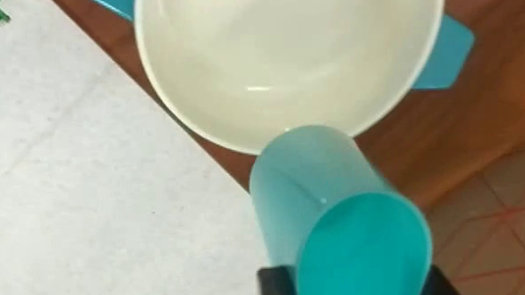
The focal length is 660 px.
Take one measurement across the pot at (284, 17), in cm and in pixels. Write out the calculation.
Actual size ≈ 13.8 cm
Edge pixels: (135, 37), (469, 37)
Size in pixels = 469 - 135 = 334 px
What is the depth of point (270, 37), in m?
0.326
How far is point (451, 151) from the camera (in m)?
0.376
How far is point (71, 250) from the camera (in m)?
1.367
